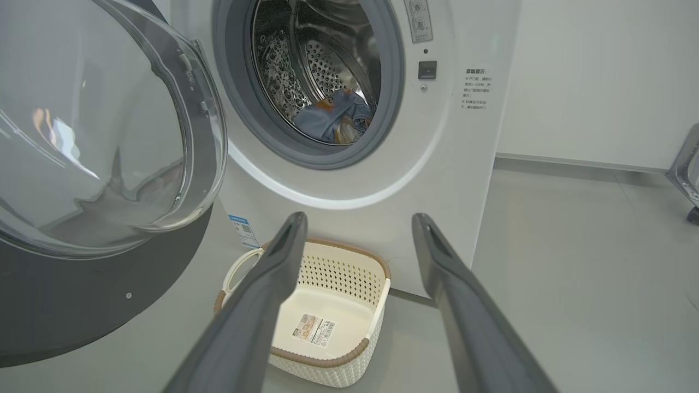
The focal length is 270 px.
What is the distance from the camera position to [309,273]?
0.614m

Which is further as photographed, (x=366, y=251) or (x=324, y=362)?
(x=366, y=251)

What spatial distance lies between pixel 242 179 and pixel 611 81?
0.984 m

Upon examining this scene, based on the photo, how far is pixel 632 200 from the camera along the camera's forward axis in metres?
0.762

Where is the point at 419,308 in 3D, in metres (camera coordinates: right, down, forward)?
(0.150, 0.237, 0.563)

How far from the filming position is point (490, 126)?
1.047ft

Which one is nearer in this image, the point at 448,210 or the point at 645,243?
the point at 448,210

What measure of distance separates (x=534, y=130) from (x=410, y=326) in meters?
0.721

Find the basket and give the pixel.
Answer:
(322, 357)

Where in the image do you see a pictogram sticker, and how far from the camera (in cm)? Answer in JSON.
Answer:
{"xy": [419, 19], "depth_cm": 30.3}

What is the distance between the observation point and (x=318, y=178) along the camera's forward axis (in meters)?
0.509

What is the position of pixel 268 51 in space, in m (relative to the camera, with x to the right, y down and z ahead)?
(-0.190, -0.349, 0.643)

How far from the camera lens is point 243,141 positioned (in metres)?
0.524

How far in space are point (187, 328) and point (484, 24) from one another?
0.744 meters

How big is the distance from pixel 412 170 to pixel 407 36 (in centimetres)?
17.7

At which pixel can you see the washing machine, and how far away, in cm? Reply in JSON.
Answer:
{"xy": [464, 164], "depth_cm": 35.9}

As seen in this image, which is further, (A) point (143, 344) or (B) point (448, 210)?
(A) point (143, 344)

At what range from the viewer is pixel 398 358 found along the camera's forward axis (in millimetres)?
488

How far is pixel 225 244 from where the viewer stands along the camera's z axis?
2.608 feet

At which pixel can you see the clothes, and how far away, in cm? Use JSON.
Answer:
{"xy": [332, 117], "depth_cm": 53.2}

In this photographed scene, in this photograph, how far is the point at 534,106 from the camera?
79.5cm

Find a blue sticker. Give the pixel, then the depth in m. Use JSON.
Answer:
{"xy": [244, 231], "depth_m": 0.686}
